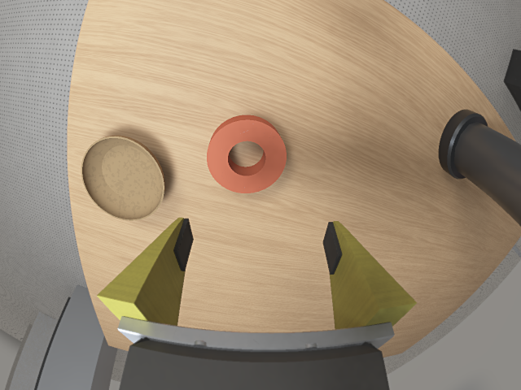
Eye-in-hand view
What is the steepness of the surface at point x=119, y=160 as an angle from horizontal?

0°.

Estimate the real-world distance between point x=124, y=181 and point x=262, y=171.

14 centimetres.

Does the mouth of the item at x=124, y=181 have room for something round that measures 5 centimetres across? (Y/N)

Y.

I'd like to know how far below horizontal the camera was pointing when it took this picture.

58°.

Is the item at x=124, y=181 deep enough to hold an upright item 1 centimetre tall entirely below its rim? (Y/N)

Y.

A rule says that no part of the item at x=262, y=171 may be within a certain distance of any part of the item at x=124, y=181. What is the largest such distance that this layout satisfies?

4 centimetres.

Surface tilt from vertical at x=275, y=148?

90°.

